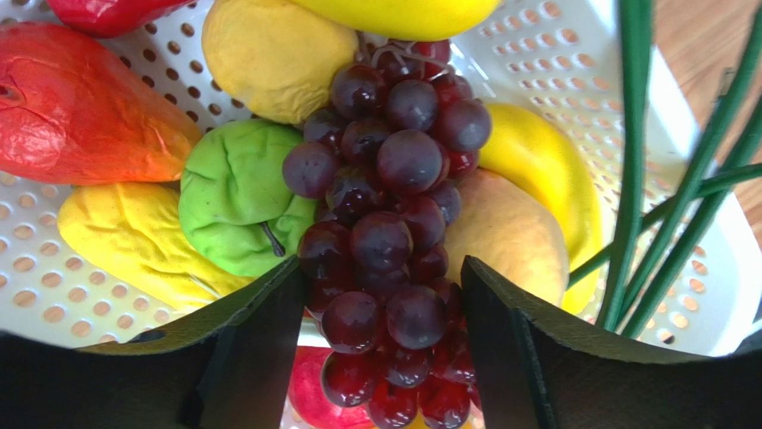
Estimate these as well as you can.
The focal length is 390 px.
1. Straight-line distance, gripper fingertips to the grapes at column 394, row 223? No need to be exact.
approx 4 cm
